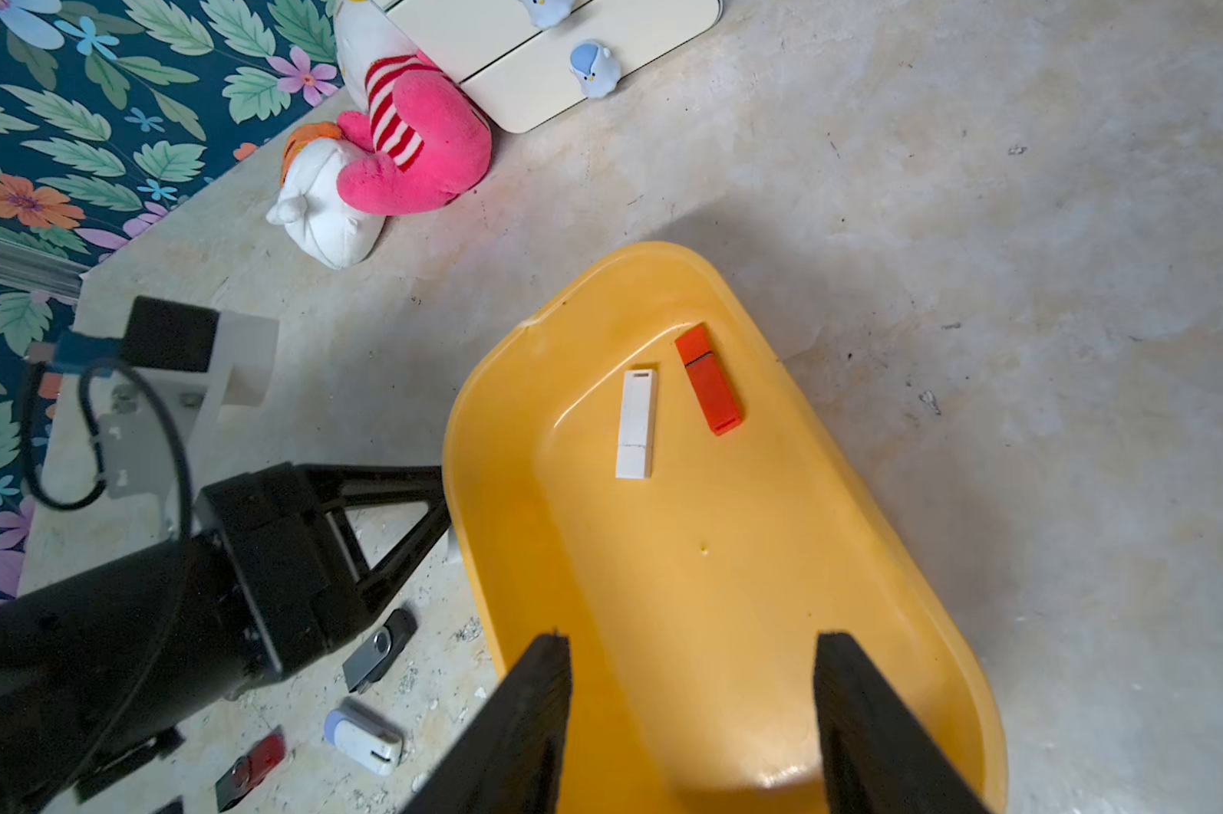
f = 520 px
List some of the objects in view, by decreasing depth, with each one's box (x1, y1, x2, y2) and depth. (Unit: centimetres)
white usb stick: [616, 369, 656, 480], 27.8 cm
red usb stick: [675, 324, 743, 435], 26.2 cm

